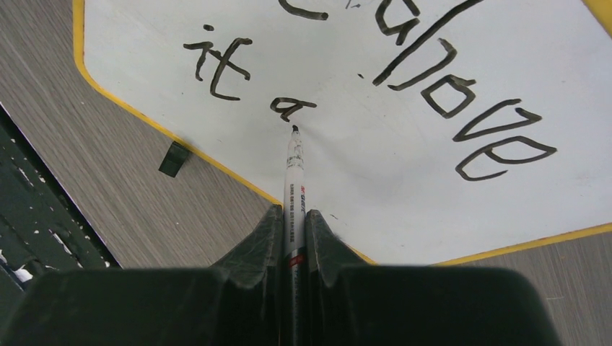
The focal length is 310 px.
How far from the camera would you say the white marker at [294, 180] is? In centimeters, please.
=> 15 cm
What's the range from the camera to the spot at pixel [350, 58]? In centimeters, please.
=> 14 cm
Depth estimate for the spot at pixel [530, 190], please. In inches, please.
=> 7 in
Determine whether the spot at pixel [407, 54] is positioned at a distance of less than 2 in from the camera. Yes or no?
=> No
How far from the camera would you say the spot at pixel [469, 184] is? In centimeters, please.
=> 18 cm
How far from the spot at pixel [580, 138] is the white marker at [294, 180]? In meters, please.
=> 0.13 m
